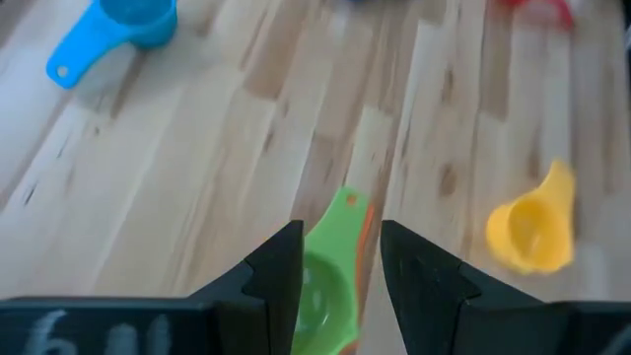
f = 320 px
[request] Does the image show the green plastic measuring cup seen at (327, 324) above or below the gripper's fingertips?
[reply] below
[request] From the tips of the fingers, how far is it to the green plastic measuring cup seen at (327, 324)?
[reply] 166 mm
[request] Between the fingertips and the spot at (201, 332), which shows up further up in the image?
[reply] the fingertips
